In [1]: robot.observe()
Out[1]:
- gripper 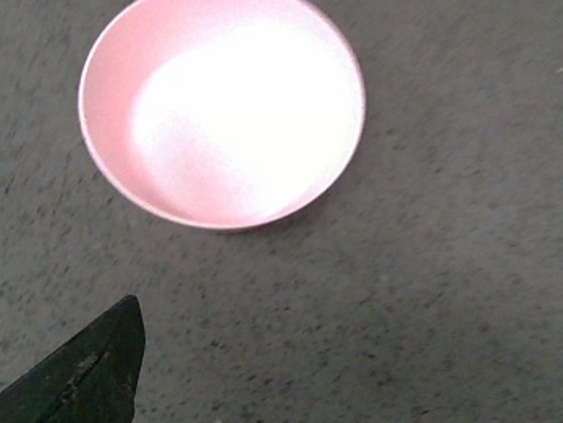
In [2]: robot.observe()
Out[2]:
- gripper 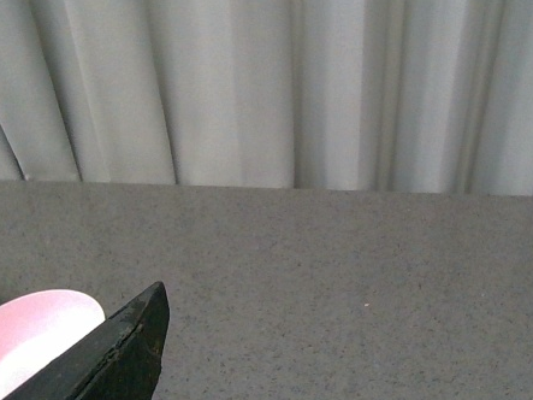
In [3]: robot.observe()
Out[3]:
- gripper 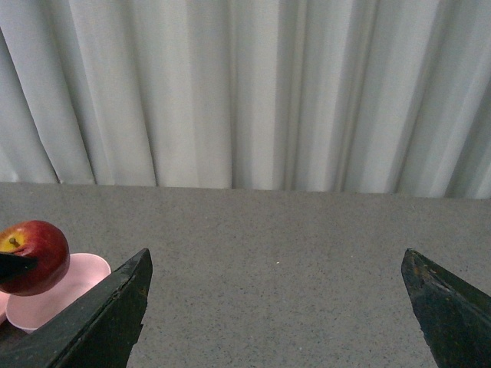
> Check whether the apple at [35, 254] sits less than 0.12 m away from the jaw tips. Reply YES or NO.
NO
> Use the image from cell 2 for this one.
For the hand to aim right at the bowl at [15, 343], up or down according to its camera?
Down
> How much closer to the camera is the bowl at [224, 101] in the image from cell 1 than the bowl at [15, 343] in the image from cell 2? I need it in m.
0.106 m
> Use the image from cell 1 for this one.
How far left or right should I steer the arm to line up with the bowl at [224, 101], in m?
Left 0.067 m
